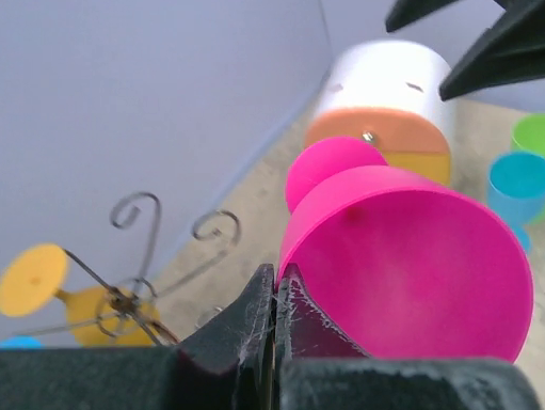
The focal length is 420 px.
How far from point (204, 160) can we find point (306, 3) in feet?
1.422

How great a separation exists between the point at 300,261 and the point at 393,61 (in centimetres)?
51.2

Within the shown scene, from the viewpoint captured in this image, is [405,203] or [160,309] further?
[160,309]

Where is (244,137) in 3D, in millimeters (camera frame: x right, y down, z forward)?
(-59, -149, 920)

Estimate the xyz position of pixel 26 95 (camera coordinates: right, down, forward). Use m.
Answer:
(-0.331, -0.148, 0.578)

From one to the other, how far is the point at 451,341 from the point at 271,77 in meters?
0.842

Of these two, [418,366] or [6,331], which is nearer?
[418,366]

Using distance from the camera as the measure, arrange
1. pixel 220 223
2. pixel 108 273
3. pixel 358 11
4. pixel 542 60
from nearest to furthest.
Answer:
pixel 542 60 → pixel 108 273 → pixel 220 223 → pixel 358 11

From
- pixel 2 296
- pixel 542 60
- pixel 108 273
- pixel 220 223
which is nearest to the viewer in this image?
pixel 542 60

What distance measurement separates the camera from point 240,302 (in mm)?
105

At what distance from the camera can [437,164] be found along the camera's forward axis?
1.914ft

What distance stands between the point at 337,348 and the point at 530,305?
123mm

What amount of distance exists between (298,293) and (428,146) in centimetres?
51.3

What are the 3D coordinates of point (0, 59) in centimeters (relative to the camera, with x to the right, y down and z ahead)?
(-34.4, -18.5, 54.5)

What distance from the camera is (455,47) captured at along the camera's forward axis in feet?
2.717

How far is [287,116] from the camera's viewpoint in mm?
1000

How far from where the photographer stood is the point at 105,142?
68.3 centimetres

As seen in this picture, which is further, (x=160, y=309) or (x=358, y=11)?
(x=358, y=11)

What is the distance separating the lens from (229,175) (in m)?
0.920

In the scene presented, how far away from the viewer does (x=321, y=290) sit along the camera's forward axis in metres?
0.188

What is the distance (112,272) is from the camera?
76.9cm

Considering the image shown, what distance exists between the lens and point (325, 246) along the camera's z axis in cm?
19.6

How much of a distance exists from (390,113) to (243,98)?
414 mm
